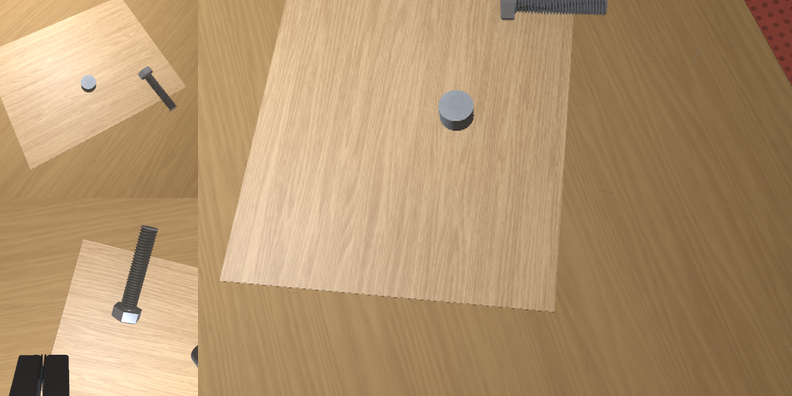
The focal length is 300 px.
1. Along the viewing direction, how far away is the point at [85, 369]?
It's 42.1 centimeters away.
2. Need depth of the bolt seen at [136, 278] from the camera.
35.4 centimeters, roughly.
3. Quick one: depth of the point at [172, 325]?
41.2 centimeters from the camera.
4. What's the distance to the point at [98, 387] from the camera position?
Looks like 43.6 centimeters.
5. What's the depth of the point at [164, 341] in this frame?
42.0 centimeters or so.
6. Say the depth of the point at [15, 316].
Maybe 37.7 centimeters.
7. Give me the depth of the point at [143, 308].
39.6 centimeters or so.
8. what is distance of the point at [32, 341] to the camera
It's about 39.4 centimeters away.
